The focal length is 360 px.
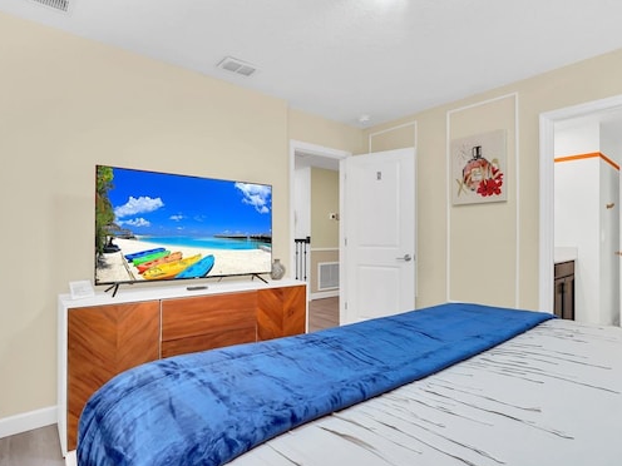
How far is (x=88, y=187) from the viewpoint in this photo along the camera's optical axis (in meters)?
2.41

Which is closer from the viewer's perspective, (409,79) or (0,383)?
(0,383)

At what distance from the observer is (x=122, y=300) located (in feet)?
6.63

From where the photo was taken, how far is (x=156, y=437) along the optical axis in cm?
68

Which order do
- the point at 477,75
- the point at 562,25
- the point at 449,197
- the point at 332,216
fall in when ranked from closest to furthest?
the point at 562,25
the point at 477,75
the point at 449,197
the point at 332,216

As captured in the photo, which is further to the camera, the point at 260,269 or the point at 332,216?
the point at 332,216

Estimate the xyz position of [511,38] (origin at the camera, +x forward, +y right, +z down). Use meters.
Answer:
(2.51, 1.36, -1.32)

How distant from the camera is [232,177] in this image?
10.3 feet

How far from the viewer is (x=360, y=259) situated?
4.12 m

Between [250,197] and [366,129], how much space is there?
2147 mm

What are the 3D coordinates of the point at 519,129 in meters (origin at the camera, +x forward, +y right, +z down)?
(3.17, 1.80, -0.89)

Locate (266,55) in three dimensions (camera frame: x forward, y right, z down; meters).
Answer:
(2.71, -0.34, -1.32)

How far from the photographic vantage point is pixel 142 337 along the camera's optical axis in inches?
80.8

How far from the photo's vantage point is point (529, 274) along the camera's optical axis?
3.05 metres

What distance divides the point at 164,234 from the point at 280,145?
59.7 inches

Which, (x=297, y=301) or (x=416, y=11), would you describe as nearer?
(x=416, y=11)

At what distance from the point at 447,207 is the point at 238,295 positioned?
2.31m

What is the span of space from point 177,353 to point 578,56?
357cm

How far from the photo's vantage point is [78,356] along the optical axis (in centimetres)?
184

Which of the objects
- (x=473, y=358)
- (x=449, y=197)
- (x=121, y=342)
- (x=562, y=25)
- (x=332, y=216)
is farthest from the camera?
(x=332, y=216)

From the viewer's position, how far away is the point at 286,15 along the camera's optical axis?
2241 millimetres

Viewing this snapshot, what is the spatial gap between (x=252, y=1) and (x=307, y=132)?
6.07 ft

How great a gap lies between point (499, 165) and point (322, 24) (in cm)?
201
